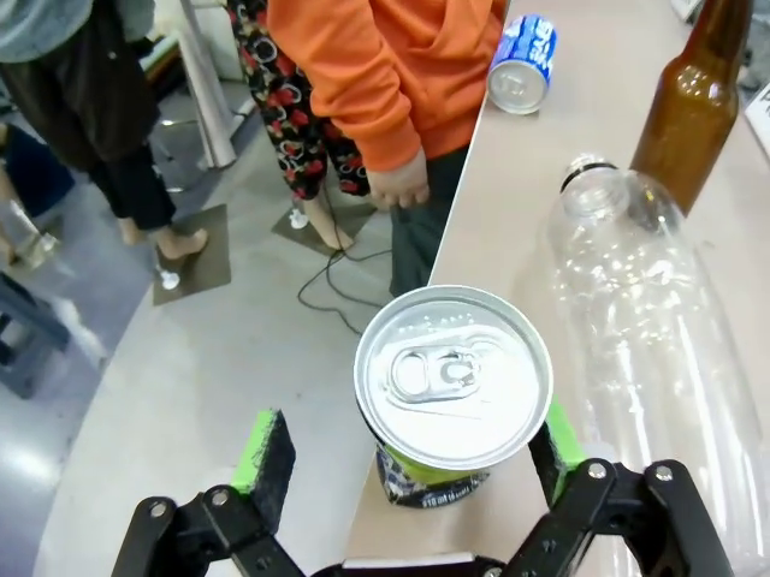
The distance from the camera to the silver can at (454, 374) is 0.109 m.
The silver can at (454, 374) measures 0.051 m across.
